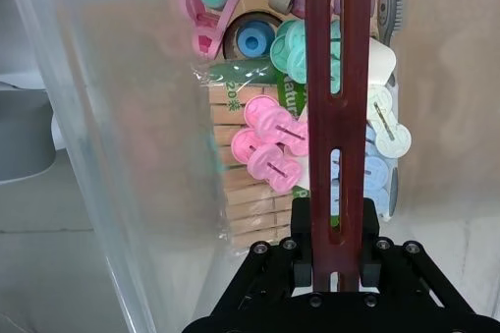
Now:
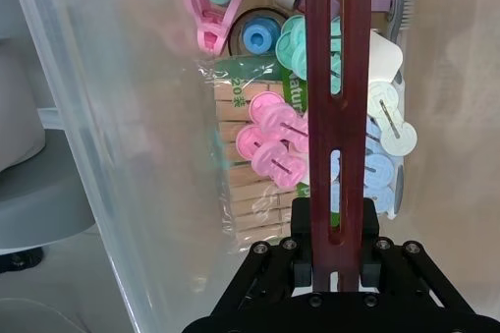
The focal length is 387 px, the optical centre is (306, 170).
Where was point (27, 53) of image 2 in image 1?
out of view
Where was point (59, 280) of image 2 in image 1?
[6, 286]
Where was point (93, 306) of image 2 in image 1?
[46, 310]
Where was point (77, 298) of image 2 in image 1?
[27, 303]
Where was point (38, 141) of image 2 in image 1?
out of view
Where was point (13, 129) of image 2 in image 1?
out of view
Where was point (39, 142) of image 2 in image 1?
out of view
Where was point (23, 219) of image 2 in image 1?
out of view
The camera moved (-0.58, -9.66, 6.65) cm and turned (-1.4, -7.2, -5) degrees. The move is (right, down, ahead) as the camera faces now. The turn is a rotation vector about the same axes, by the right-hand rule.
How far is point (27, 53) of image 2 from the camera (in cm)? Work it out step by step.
Match in image 1: out of view, so can't triangulate
Depth ≈ 46.6 cm
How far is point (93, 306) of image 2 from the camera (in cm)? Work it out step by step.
Match in image 1: (46, 310)
Lens distortion: small
Without the rotation = (46, 310) rotated by (1.4, 7.2, 5) degrees = (103, 270)
Disparity in y = 270 - 306 = -36 px
Pixels from centre = 270 - 170 = 100 px
Depth = (focal length · move down - pixels from centre · move ahead) / disparity = (387 · (-9.66) - 100 · 6.65) / (-36) = (-3738.42 - 665) / (-36) = -4403.42 / (-36) = 122.3 cm
